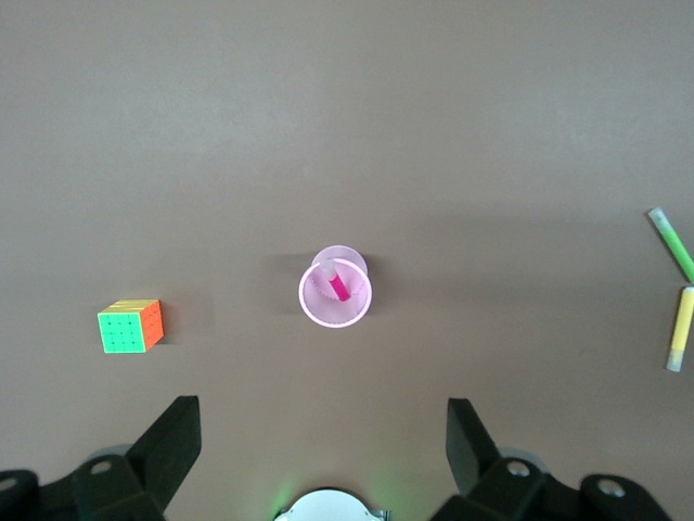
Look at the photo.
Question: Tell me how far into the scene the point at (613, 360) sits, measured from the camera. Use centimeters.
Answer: 64.0 centimeters.

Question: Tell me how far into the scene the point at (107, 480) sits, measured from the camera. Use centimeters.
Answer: 9.9 centimeters.

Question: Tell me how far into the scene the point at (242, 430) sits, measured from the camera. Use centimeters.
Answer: 68.1 centimeters.

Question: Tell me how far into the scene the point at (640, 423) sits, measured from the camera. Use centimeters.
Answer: 66.4 centimeters.

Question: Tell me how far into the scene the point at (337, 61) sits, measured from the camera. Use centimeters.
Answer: 54.9 centimeters.

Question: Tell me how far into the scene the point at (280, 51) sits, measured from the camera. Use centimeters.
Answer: 54.8 centimeters.

